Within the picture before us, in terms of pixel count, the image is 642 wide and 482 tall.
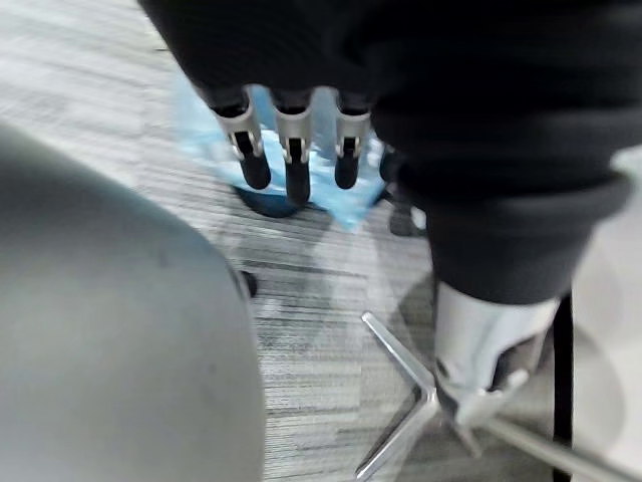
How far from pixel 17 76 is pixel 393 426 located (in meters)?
0.934

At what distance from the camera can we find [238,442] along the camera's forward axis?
0.106 metres

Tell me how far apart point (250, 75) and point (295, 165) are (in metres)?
0.084

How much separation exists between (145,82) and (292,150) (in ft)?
1.845

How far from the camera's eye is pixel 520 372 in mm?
68

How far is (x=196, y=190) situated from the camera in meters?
0.557

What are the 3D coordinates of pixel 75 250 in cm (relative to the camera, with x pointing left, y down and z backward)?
(6.1, 0.0, -7.3)

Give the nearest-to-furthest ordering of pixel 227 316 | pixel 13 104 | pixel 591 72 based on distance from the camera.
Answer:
pixel 591 72 < pixel 227 316 < pixel 13 104

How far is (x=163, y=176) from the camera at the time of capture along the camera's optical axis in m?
0.537

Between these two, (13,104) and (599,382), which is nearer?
(13,104)

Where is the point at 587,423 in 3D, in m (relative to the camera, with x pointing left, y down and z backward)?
(-0.634, 0.429, -0.743)

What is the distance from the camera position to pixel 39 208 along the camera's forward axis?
0.070 metres

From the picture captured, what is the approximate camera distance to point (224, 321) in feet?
0.370

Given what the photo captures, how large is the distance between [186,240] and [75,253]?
1.61 inches

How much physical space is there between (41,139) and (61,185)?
57.3 centimetres

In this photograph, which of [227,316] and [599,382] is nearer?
[227,316]

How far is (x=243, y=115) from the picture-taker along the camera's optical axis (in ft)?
0.380

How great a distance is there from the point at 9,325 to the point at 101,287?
0.018 m

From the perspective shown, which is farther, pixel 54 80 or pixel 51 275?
pixel 54 80

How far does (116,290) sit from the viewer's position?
3.09 inches

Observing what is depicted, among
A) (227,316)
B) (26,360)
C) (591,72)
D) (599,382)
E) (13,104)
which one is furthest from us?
(599,382)

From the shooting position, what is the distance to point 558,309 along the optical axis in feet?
2.844

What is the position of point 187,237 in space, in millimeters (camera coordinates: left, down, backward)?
(54, -4, -115)
